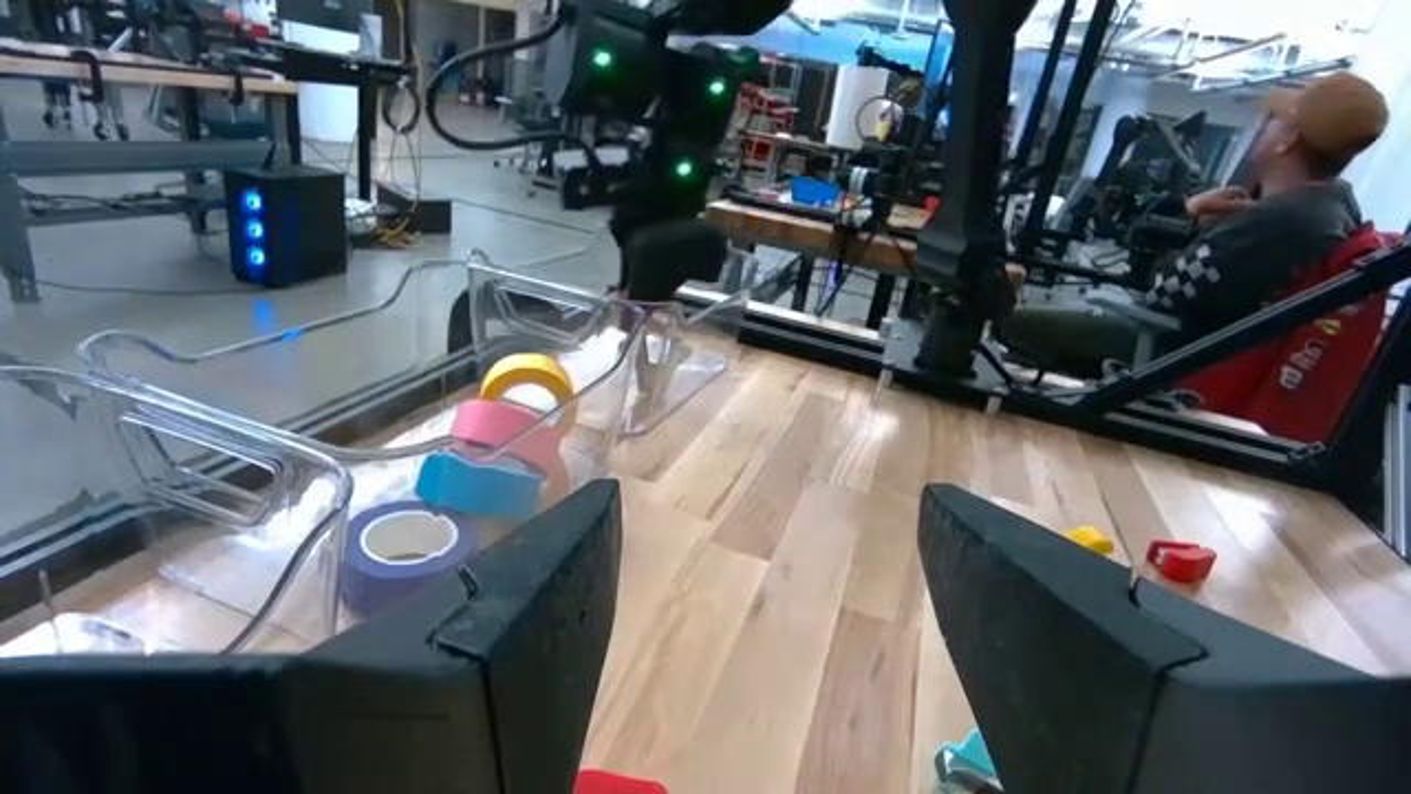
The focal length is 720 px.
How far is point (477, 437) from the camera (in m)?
0.393
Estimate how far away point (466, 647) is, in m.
0.060
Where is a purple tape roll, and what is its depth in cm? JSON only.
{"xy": [413, 541], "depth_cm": 33.4}
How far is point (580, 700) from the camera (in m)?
0.086
